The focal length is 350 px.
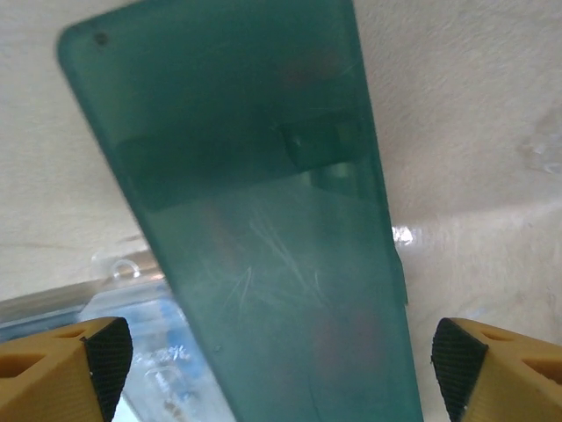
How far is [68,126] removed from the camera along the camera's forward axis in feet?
0.363

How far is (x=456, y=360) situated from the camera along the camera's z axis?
83mm

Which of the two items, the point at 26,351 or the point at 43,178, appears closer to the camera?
the point at 26,351

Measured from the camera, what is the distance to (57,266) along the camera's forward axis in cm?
13.3

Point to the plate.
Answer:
(255, 203)

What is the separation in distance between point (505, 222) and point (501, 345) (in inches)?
2.27

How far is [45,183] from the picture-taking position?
0.119 m

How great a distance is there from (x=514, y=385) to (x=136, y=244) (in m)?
0.117

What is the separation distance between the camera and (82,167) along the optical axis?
4.58 inches

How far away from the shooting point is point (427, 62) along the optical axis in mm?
98

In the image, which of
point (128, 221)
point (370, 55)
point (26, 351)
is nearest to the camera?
point (26, 351)

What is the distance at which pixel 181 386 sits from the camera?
145 millimetres

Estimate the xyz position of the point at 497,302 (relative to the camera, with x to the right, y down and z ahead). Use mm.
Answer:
(83, 36, 130)

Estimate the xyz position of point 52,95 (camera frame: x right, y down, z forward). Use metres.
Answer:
(-0.071, -0.035, 0.107)

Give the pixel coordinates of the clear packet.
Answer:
[132,299]

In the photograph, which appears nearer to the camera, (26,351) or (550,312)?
(26,351)

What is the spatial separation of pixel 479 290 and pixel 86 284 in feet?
0.495

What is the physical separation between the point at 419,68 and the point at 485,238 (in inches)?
2.50

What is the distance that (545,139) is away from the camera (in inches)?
4.14
